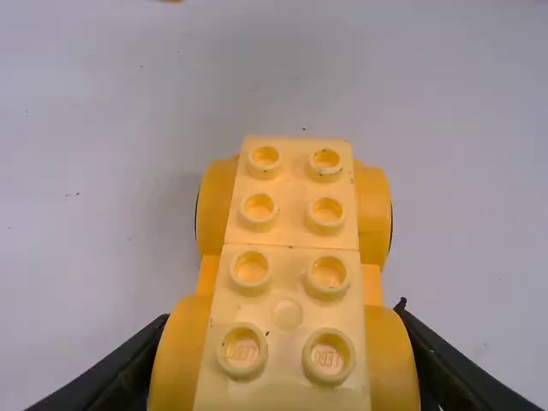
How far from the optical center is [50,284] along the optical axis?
11.4cm

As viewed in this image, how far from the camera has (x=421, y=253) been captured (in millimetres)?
122

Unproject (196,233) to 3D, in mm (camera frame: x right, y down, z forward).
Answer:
(-24, 7, 93)

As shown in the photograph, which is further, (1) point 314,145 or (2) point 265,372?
(1) point 314,145

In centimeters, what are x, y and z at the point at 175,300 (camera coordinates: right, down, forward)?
(-3.5, 3.0, 11.1)

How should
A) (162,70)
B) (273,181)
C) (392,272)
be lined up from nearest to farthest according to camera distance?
(273,181), (392,272), (162,70)

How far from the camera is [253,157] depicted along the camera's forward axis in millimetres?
89

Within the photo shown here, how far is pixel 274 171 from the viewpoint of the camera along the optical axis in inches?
3.36

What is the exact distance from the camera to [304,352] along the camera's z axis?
0.063 m

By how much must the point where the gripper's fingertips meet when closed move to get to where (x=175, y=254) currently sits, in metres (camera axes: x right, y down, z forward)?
(-0.039, -0.018, 0.026)

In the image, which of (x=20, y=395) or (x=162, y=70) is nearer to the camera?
(x=20, y=395)

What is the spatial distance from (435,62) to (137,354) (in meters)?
0.209

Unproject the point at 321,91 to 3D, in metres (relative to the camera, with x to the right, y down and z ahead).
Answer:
(0.021, -0.062, 0.177)

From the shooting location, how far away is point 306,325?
2.63 inches

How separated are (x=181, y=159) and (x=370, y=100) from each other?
100 mm

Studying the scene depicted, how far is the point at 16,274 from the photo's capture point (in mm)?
115

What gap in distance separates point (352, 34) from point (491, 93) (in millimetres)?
90

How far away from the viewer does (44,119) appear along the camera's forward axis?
6.37 inches

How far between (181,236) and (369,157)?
87mm

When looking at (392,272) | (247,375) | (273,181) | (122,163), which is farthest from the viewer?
(122,163)

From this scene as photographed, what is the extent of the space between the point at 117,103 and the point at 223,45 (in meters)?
0.074

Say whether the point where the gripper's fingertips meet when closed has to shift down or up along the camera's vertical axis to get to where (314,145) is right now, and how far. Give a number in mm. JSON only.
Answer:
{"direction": "up", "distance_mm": 52}

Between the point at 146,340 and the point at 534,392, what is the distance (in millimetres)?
109

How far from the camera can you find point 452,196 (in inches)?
5.42

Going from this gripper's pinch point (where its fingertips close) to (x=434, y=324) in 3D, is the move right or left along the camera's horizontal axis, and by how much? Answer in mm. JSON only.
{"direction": "right", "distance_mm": 49}

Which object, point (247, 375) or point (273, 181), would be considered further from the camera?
point (273, 181)

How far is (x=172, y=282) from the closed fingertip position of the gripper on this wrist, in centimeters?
4.4
